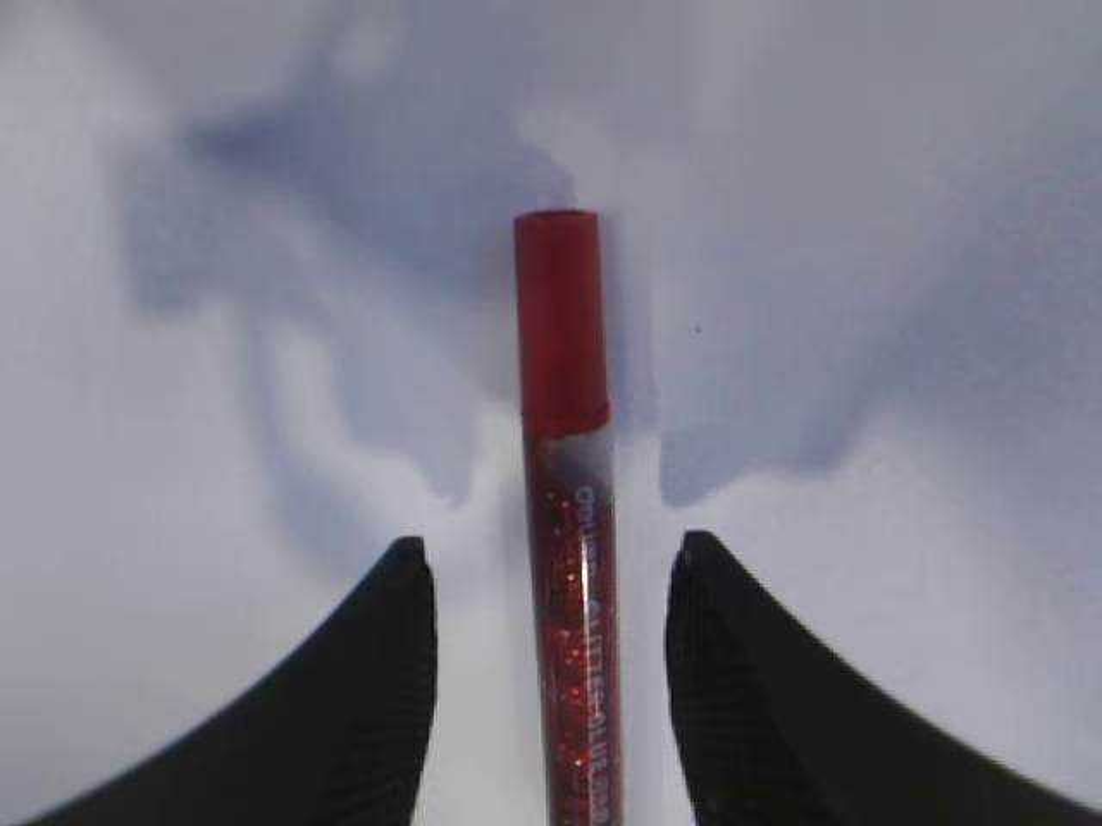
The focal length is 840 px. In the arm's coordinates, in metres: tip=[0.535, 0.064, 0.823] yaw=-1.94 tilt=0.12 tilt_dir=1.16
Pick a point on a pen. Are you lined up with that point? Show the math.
Pen: at (567, 518)
Where the gripper would land: (555, 507)
Error right in the image: about 0.002 m
Error up in the image: about -0.002 m
Image right, in the arm's axes = (cos(yaw), sin(yaw)) = (cos(-1.94), sin(-1.94)) = (-0.361, -0.933)
Image up, in the arm's axes = (-sin(yaw), cos(yaw)) = (0.933, -0.361)
Move = error right * image right + error up * image up = 0.002 * (-0.361, -0.933) + (-0.002) * (0.933, -0.361) = (-0.003, -0.001) m
Goal = tip + move = (0.535, 0.064) + (-0.003, -0.001) = (0.532, 0.063) m
Length of the move = sqrt((-0.003)^2 + (-0.001)^2) = 0.003 m
Lined up (within 0.02 m)? 0.003 < 0.02, so yes
